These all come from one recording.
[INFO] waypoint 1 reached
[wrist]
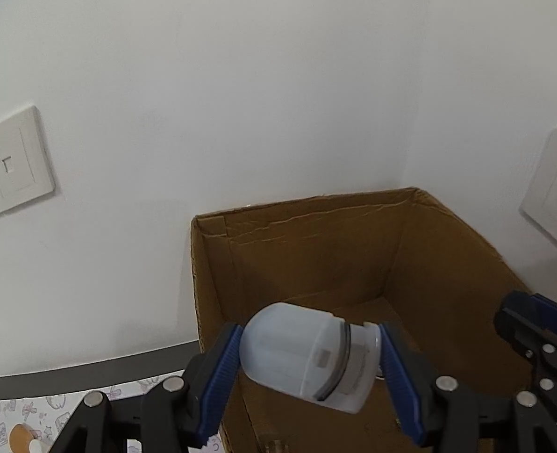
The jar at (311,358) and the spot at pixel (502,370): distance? About 27.3 centimetres
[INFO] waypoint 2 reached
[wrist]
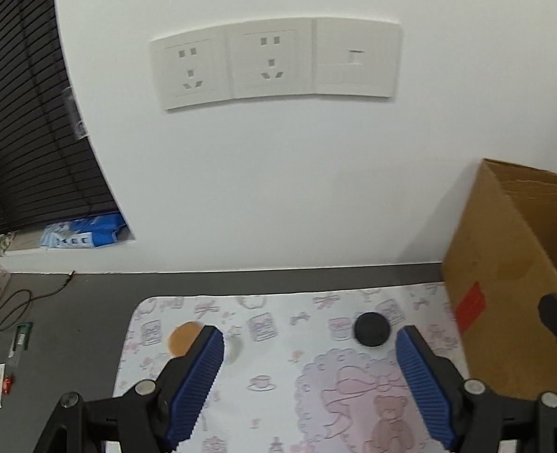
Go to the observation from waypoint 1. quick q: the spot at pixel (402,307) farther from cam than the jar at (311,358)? Yep
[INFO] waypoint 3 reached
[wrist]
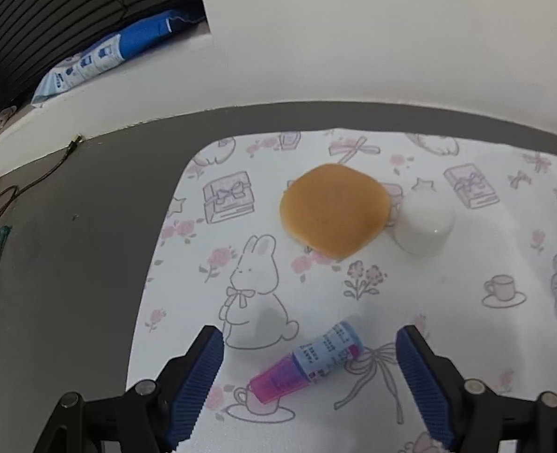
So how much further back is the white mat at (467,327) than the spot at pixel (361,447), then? About 2.3 centimetres
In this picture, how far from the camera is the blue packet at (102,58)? About 20.8 centimetres
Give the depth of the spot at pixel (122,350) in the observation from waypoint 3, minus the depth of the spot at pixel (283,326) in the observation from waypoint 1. 4.1 centimetres
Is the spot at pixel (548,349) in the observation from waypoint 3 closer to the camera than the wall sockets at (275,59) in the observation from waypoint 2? Yep
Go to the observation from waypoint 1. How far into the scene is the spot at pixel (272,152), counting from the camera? About 27.7 centimetres
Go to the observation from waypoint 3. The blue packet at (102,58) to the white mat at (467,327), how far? About 36.9 centimetres
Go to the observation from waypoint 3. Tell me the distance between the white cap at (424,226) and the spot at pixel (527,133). About 22.1 centimetres
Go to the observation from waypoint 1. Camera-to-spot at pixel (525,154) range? About 17.7 centimetres
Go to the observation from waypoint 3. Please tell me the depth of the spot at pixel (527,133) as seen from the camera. About 20.7 centimetres
